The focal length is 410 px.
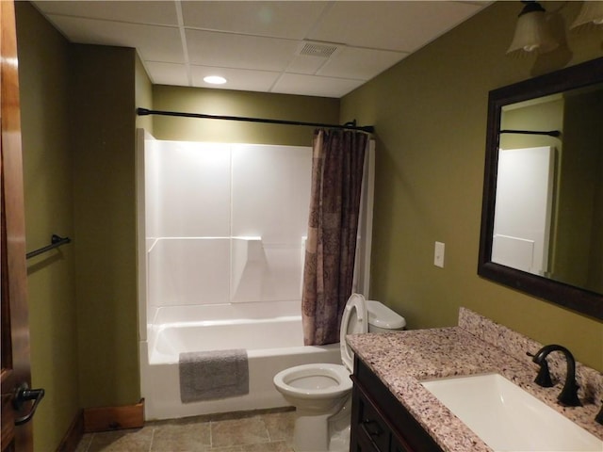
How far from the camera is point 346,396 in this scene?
2295 mm

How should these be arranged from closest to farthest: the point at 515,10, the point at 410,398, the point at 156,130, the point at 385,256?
1. the point at 410,398
2. the point at 515,10
3. the point at 385,256
4. the point at 156,130

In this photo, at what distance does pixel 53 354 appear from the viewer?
2043mm

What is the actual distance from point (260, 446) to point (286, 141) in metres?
2.31

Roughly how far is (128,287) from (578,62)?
2.43 metres

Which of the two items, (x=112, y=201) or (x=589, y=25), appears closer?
(x=589, y=25)

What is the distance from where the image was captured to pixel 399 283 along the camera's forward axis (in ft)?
8.29

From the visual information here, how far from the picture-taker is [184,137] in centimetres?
331

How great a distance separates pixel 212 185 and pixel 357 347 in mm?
2061

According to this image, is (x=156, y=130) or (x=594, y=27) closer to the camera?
(x=594, y=27)

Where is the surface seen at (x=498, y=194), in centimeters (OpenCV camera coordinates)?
(81, -13, 166)

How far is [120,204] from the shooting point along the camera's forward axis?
2.40 metres

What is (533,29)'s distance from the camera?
1.37m

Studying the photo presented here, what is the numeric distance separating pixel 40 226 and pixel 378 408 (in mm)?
1676

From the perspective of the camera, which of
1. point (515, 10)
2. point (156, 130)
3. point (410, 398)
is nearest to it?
point (410, 398)

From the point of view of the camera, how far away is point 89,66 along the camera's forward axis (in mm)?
2299

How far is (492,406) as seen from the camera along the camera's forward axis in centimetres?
137

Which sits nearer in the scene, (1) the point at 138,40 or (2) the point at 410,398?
(2) the point at 410,398

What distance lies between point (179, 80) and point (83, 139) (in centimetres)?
100

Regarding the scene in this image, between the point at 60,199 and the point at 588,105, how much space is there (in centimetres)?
235

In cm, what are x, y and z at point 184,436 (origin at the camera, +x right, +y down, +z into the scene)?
(-71, 127, 246)

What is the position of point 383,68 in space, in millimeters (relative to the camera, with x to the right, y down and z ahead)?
(528, -1010, 2605)

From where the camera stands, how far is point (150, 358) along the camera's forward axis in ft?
8.55
